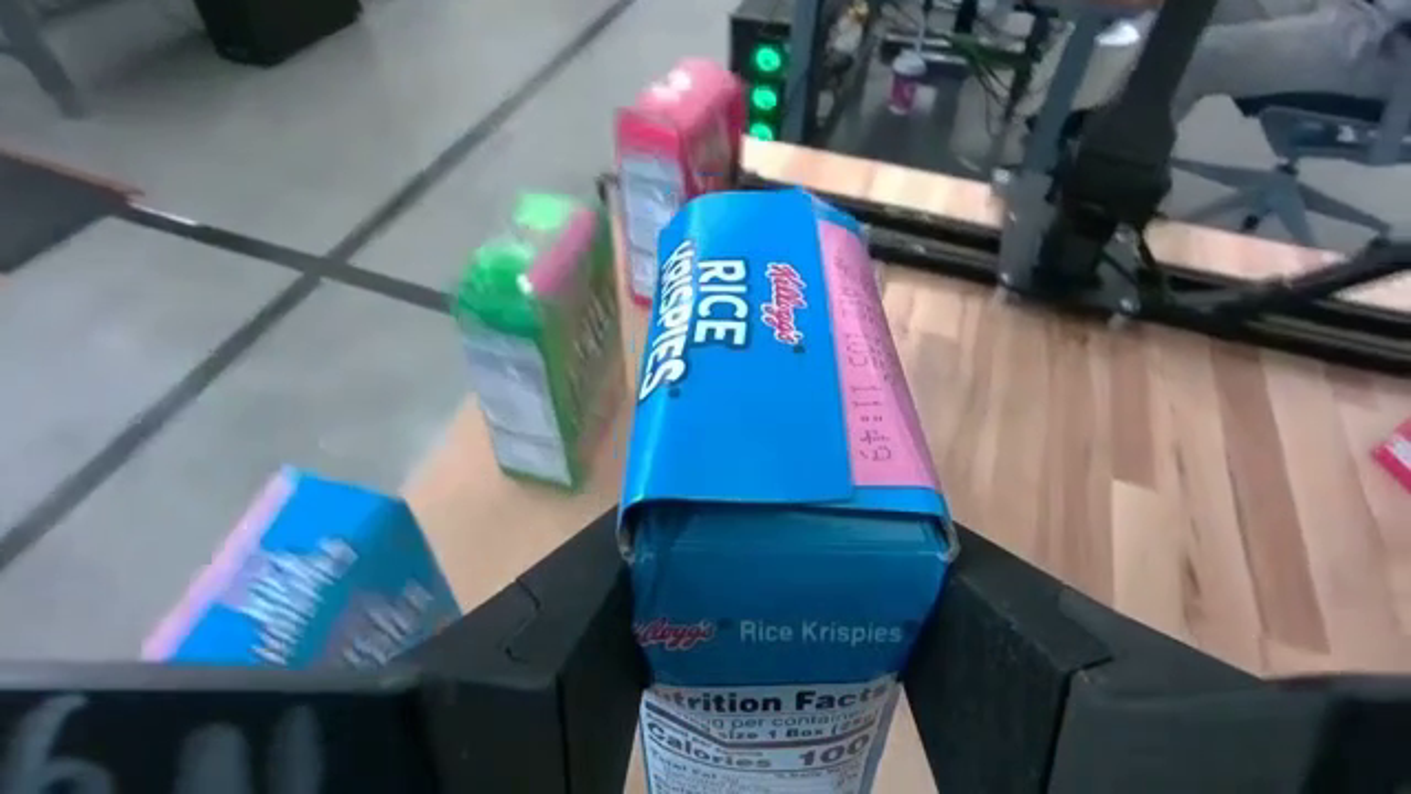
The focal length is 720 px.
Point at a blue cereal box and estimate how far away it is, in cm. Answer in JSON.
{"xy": [785, 532], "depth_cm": 7.6}
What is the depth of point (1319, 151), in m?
1.930
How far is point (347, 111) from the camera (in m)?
2.637
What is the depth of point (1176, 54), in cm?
55.9
